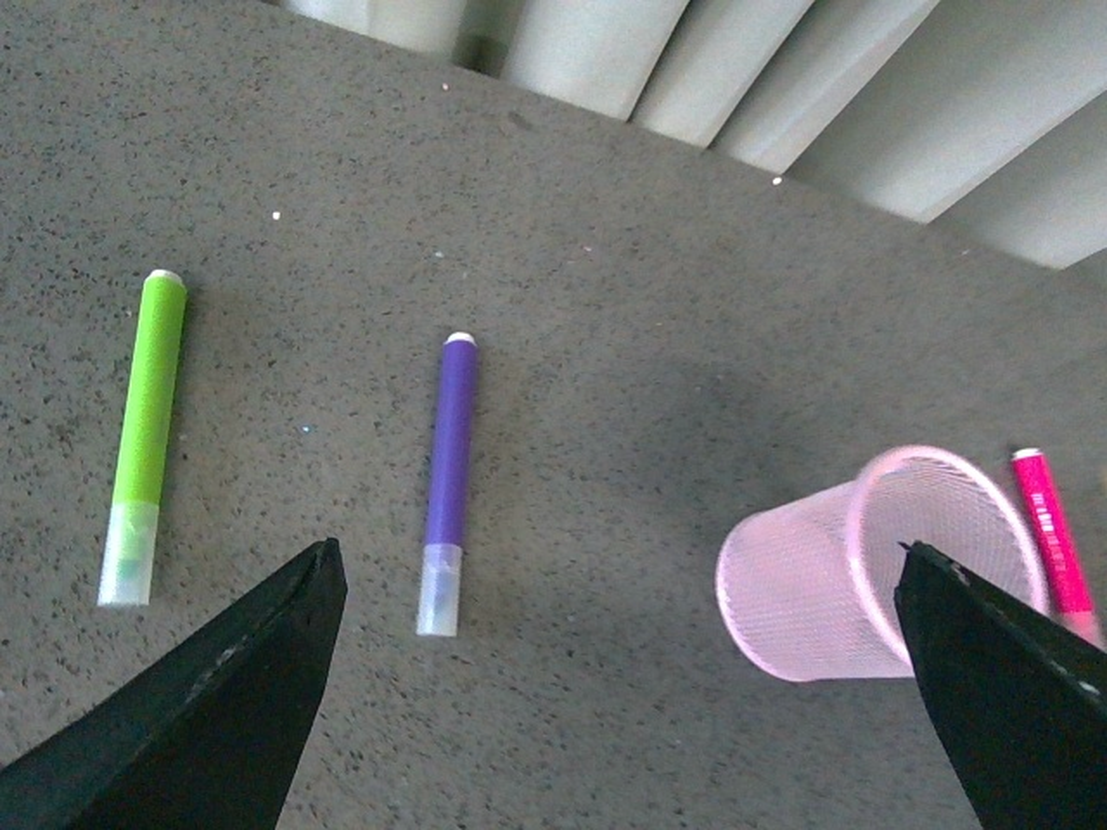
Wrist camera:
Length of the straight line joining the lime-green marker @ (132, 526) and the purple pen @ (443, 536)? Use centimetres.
My estimate is 11.0 cm.

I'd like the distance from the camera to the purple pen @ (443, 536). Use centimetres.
The camera is 27.6 cm from the purple pen @ (443, 536).

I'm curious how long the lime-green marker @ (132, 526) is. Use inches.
5.2 in.

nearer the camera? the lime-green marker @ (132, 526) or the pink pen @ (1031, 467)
Should be the lime-green marker.

